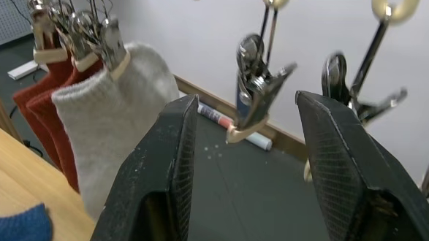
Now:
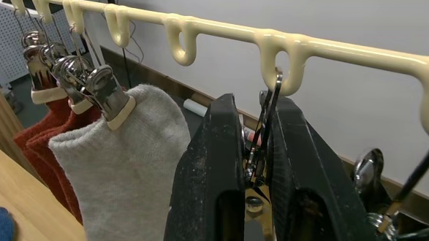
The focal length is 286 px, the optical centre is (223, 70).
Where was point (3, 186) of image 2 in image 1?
out of view
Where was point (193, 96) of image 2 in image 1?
hidden
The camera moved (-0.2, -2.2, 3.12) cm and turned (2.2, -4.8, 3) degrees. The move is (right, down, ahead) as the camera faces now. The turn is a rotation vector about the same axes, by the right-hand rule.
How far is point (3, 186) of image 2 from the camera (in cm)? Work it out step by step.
Same point in image 1: out of view, so can't triangulate
Estimated depth ~ 33.6 cm
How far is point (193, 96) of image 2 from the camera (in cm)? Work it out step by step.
Same point in image 1: hidden, so can't triangulate
Estimated depth ~ 128.6 cm
